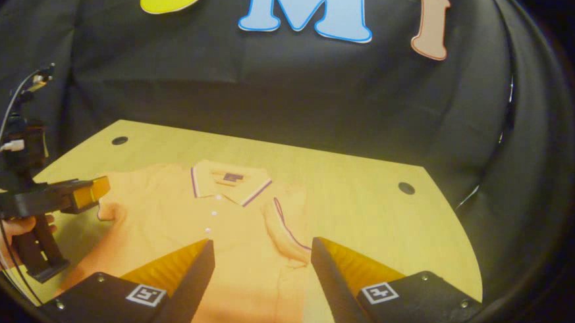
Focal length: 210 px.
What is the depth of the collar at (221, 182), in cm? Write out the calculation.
True size ~ 15.2 cm
Edges: (191, 177), (264, 189)
Size in the image = sqrt((264 - 191)**2 + (189 - 177)**2) = 74 px
Depth = focal length * true size / size in the image = 210 * 15.2 / 74 = 43.1 cm
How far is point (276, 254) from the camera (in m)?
0.280
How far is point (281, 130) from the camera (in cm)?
60.3
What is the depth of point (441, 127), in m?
0.499
